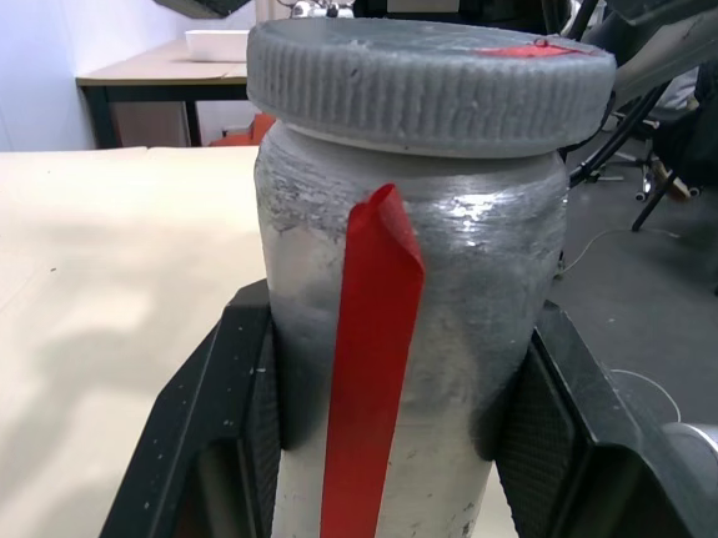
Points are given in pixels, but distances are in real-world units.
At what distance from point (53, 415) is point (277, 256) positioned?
0.280 meters

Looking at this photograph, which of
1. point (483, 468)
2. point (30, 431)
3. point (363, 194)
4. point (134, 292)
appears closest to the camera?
point (363, 194)

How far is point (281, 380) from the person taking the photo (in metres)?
0.077

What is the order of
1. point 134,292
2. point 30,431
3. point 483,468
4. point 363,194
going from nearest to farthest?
point 363,194, point 483,468, point 30,431, point 134,292

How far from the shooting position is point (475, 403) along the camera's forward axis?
0.232 feet

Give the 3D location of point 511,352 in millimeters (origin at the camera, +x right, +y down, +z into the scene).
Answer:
(21, 12, 69)

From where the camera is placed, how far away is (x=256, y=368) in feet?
0.215

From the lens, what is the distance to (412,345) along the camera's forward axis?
0.064 metres

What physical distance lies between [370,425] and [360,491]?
1.4 centimetres

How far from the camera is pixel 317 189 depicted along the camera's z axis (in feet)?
0.202

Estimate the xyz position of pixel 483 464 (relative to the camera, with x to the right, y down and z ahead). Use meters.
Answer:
(0.021, 0.032, 0.082)

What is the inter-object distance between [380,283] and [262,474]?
0.104ft

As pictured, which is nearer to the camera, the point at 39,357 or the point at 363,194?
the point at 363,194

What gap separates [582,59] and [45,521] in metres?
0.280

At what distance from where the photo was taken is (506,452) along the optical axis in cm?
8.1

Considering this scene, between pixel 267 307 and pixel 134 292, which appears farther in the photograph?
pixel 134 292

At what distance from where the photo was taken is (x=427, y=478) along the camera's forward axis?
7.6cm

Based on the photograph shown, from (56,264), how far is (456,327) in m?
0.450

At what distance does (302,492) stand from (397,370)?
3.5 centimetres

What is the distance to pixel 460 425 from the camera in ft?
0.236

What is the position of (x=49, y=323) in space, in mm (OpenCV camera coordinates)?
(-224, 40, 348)

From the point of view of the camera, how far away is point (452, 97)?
5.4 centimetres

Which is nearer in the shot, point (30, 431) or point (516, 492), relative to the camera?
point (516, 492)
